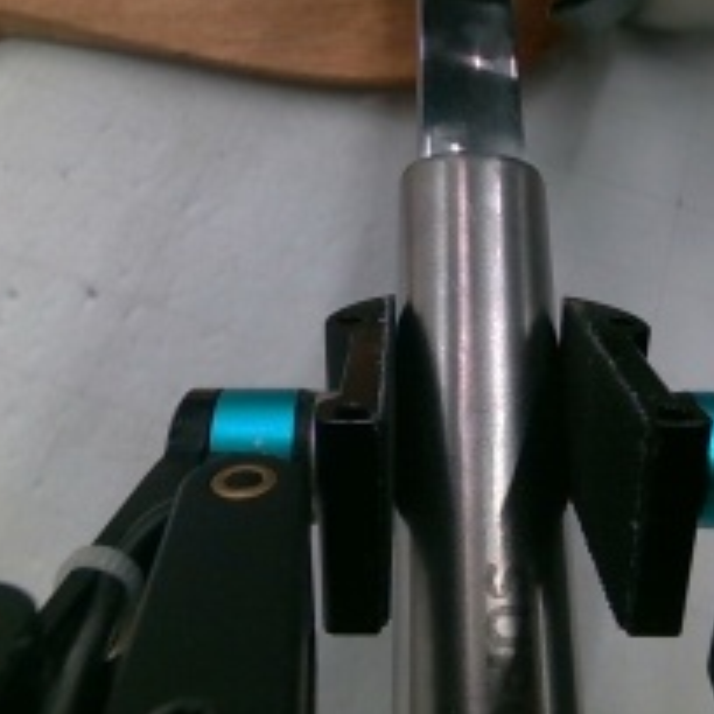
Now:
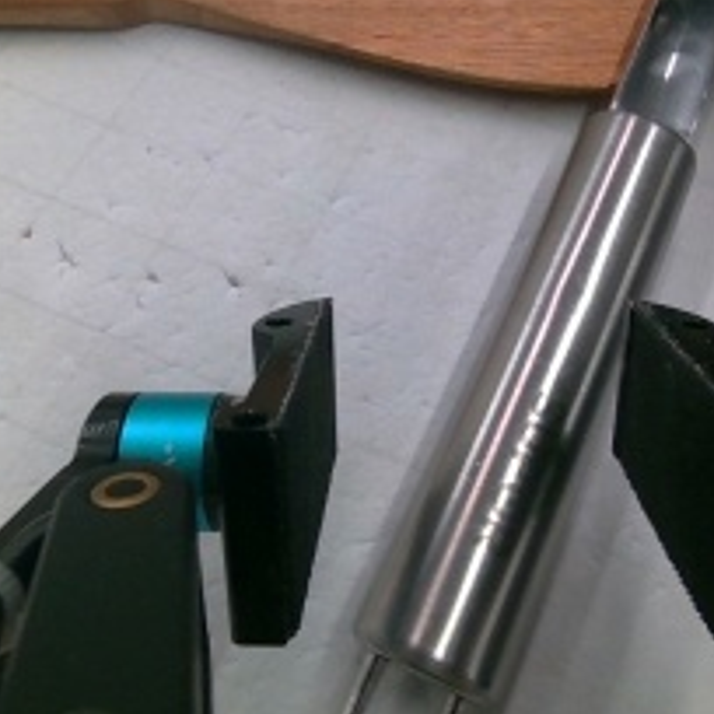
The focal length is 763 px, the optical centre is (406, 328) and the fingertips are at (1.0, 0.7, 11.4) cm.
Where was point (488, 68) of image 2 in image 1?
[332, 66]
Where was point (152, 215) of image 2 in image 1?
[10, 232]
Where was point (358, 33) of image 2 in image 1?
[206, 39]
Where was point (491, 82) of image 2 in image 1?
[336, 80]
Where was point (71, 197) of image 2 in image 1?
out of view
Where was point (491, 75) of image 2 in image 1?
[336, 73]
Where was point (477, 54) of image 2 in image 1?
[322, 52]
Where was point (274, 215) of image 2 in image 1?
[129, 225]
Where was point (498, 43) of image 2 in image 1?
[343, 40]
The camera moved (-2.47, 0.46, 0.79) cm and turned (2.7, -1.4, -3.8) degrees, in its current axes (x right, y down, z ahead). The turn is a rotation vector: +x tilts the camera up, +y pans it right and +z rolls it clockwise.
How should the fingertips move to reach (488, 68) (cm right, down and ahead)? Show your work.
Same point in image 1: (332, 66)
Lens distortion: small
Without the rotation = (332, 66) rotated by (-2.7, 1.4, 3.8) degrees = (368, 102)
Shift in x = 368 − 488 = -120 px
Pixels from centre = 368 − 406 = -38 px
Depth = (focal length × move right − pixels from centre × move ahead) ÷ shift = (763 × (-2.47) − (-38) × 0.79) ÷ (-120) = (-1884.61 − (-30.02)) ÷ (-120) = -1854.59 ÷ (-120) = 15.5 cm
Right of the camera = (x − centre x) × depth ÷ focal length = (488 − 406) × 15.5 ÷ 763 = 1.7 cm
Down from the camera = (y − centre y) × depth ÷ focal length = (68 − 328) × 15.5 ÷ 763 = -5.3 cm
Offset = (right, down, depth) − fingertips = (1.7, -5.3, 15.5) − (1.0, 0.7, 11.4) = (0.7, -6.0, 4.1) cm
Between the fingers? no
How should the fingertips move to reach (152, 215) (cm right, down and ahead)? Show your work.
Same point in image 1: (10, 232)
Lens distortion: small
Without the rotation = (10, 232) rotated by (-2.7, 1.4, 3.8) degrees = (41, 244)
Shift in x = 41 − 152 = -111 px
Pixels from centre = 41 − 406 = -365 px
Depth = (focal length × move right − pixels from centre × move ahead) ÷ shift = (763 × (-2.47) − (-365) × 0.79) ÷ (-111) = (-1884.61 − (-288.35)) ÷ (-111) = -1596.26 ÷ (-111) = 14.4 cm
Right of the camera = (x − centre x) × depth ÷ focal length = (152 − 406) × 14.4 ÷ 763 = -4.8 cm
Down from the camera = (y − centre y) × depth ÷ focal length = (215 − 328) × 14.4 ÷ 763 = -2.1 cm
Offset = (right, down, depth) − fingertips = (-4.8, -2.1, 14.4) − (1.0, 0.7, 11.4) = (-5.8, -2.8, 3.0) cm
Between the fingers? no
